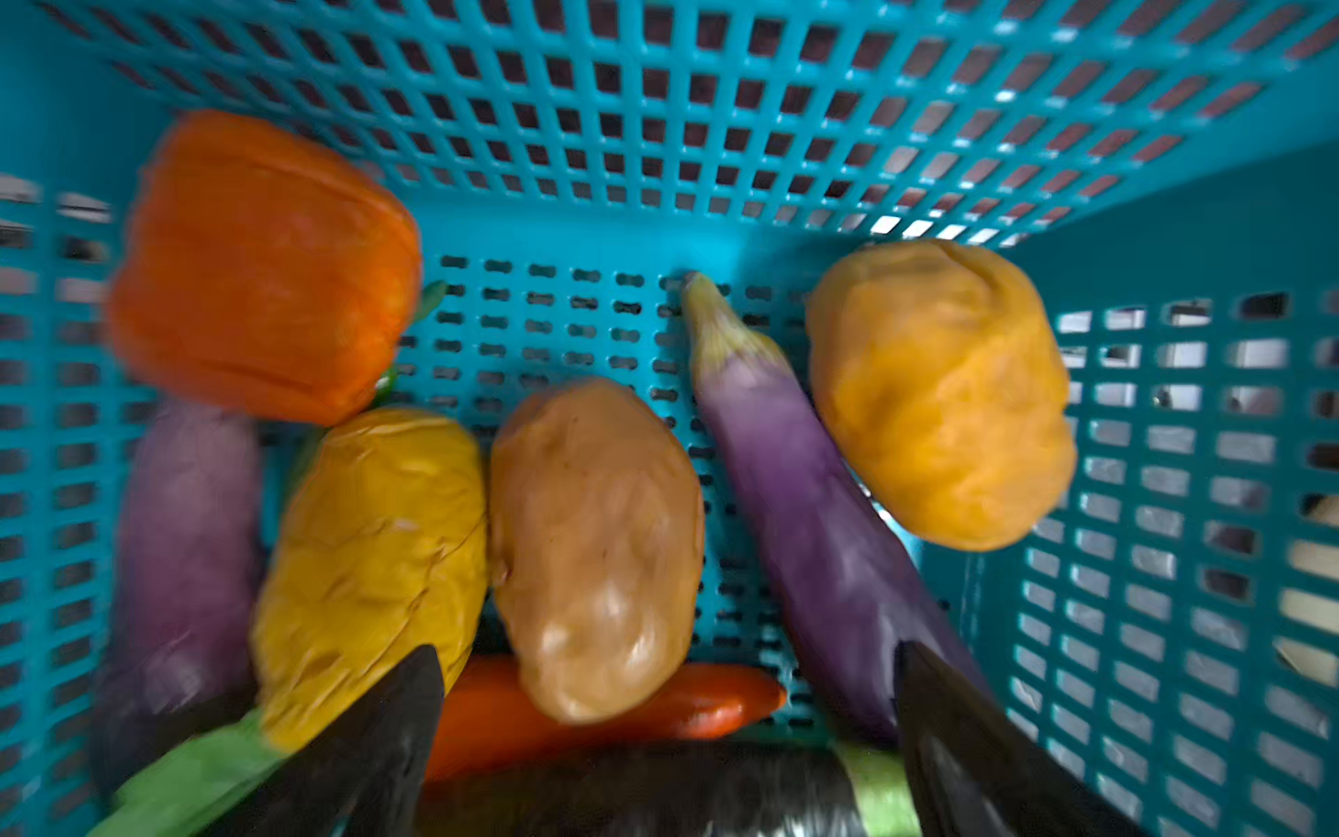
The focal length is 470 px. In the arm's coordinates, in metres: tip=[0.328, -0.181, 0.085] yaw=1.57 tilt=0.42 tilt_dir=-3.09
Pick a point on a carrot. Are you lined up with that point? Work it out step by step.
Carrot: at (495, 730)
Going straight down, the gripper lands at: (658, 615)
Error right in the picture ≈ -0.048 m
Error up in the picture ≈ -0.039 m
Picture right, in the arm's axes = (cos(yaw), sin(yaw)) = (cos(1.57), sin(1.57)) = (0.001, 1.000)
Picture up, in the arm's axes = (-sin(yaw), cos(yaw)) = (-1.000, 0.001)
Move = error right * picture right + error up * picture up = -0.048 * (0.001, 1.000) + (-0.039) * (-1.000, 0.001) = (0.039, -0.048) m
Target = tip + move = (0.328, -0.181) + (0.039, -0.048) = (0.367, -0.229) m
Length of the move = sqrt(0.039^2 + (-0.048)^2) = 0.062 m
Lined up (within 0.02 m)? 0.062 >= 0.02, so no
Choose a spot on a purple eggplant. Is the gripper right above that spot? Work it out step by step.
Purple eggplant: at (858, 602)
Going straight down, the gripper lands at: (658, 615)
Error right in the picture ≈ 0.053 m
Error up in the picture ≈ -0.001 m
Picture right, in the arm's axes = (cos(yaw), sin(yaw)) = (cos(1.57), sin(1.57)) = (0.001, 1.000)
Picture up, in the arm's axes = (-sin(yaw), cos(yaw)) = (-1.000, 0.001)
Move = error right * picture right + error up * picture up = 0.053 * (0.001, 1.000) + (-0.001) * (-1.000, 0.001) = (0.001, 0.053) m
Target = tip + move = (0.328, -0.181) + (0.001, 0.053) = (0.329, -0.128) m
Length of the move = sqrt(0.001^2 + 0.053^2) = 0.053 m
Lined up (within 0.02 m)? 0.053 >= 0.02, so no
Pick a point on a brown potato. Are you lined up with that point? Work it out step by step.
Brown potato: at (597, 521)
Going straight down, the gripper lands at: (658, 615)
Error right in the picture ≈ -0.015 m
Error up in the picture ≈ 0.023 m
Picture right, in the arm's axes = (cos(yaw), sin(yaw)) = (cos(1.57), sin(1.57)) = (0.001, 1.000)
Picture up, in the arm's axes = (-sin(yaw), cos(yaw)) = (-1.000, 0.001)
Move = error right * picture right + error up * picture up = -0.015 * (0.001, 1.000) + 0.023 * (-1.000, 0.001) = (-0.023, -0.015) m
Target = tip + move = (0.328, -0.181) + (-0.023, -0.015) = (0.305, -0.196) m
Length of the move = sqrt((-0.023)^2 + (-0.015)^2) = 0.027 m
Lined up (within 0.02 m)? 0.027 >= 0.02, so no
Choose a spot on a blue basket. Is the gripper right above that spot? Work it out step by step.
Blue basket: at (602, 144)
Going straight down, the gripper lands at: (658, 615)
Error right in the picture ≈ -0.015 m
Error up in the picture ≈ 0.114 m
Picture right, in the arm's axes = (cos(yaw), sin(yaw)) = (cos(1.57), sin(1.57)) = (0.001, 1.000)
Picture up, in the arm's axes = (-sin(yaw), cos(yaw)) = (-1.000, 0.001)
Move = error right * picture right + error up * picture up = -0.015 * (0.001, 1.000) + 0.114 * (-1.000, 0.001) = (-0.114, -0.015) m
Target = tip + move = (0.328, -0.181) + (-0.114, -0.015) = (0.214, -0.196) m
Length of the move = sqrt((-0.114)^2 + (-0.015)^2) = 0.115 m
Lined up (within 0.02 m)? 0.115 >= 0.02, so no
